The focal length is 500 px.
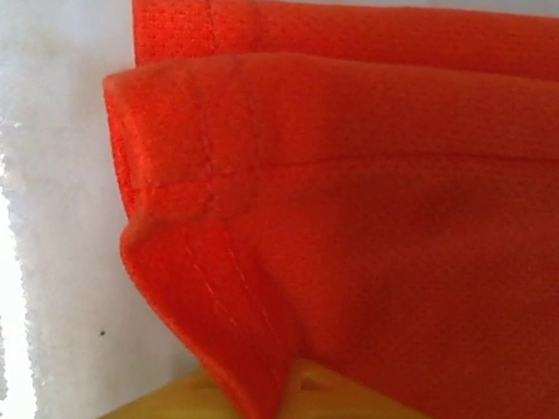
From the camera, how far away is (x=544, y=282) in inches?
3.90

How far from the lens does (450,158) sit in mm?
86

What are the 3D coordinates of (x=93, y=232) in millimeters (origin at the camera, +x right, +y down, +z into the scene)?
(-33, 4, 86)

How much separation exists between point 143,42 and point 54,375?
0.06 m

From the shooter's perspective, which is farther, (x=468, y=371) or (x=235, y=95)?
(x=468, y=371)

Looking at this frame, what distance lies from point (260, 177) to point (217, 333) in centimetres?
2.4

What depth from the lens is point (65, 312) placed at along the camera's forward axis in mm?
87

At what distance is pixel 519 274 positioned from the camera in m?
0.10

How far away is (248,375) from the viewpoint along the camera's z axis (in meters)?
0.07

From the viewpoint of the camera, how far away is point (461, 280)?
0.10 meters

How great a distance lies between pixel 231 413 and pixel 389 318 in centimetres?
3.7

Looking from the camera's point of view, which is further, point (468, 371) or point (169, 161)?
point (468, 371)

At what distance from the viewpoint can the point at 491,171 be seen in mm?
89

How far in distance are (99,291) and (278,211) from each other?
3.6cm

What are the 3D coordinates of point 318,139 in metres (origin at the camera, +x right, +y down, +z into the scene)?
(0.006, -0.011, 0.079)

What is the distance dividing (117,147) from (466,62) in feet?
0.20

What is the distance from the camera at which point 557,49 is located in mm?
92

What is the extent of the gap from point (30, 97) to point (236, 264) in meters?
0.04

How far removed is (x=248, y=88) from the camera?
0.07 meters

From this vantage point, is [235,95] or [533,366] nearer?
[235,95]

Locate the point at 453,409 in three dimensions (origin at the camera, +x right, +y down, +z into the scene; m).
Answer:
(0.035, 0.040, 0.100)
